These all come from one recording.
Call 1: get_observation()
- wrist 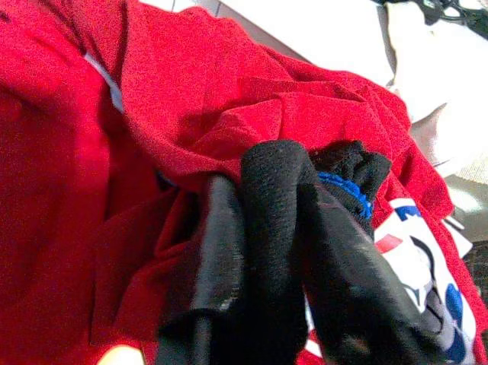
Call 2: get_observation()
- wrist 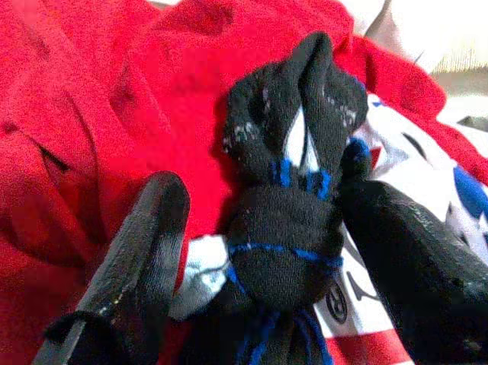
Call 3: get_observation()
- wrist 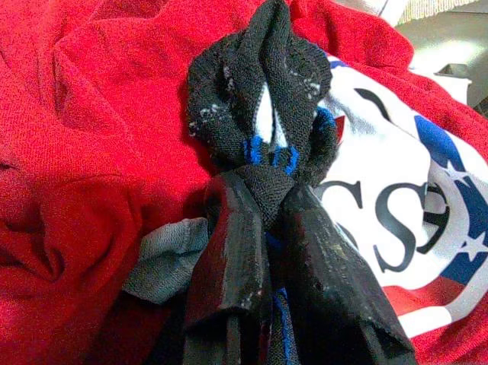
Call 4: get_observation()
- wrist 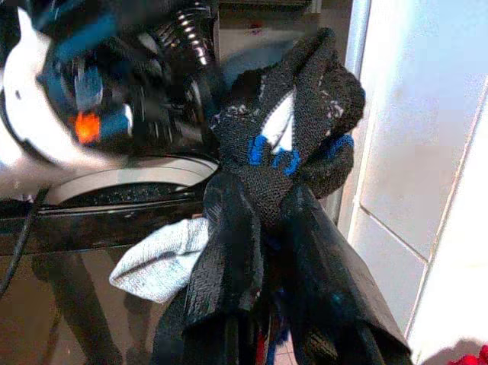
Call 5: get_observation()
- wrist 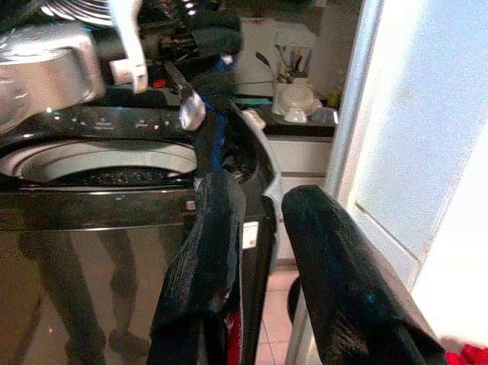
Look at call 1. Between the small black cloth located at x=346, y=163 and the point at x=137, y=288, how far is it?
8.9 cm

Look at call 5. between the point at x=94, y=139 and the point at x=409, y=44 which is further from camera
The point at x=94, y=139

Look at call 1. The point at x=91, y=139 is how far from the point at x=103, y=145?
0.7 cm

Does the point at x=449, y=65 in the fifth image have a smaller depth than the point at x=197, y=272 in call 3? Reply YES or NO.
NO

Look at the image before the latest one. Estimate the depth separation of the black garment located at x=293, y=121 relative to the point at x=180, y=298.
2.9 cm

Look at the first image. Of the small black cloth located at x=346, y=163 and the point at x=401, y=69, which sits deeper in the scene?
The point at x=401, y=69

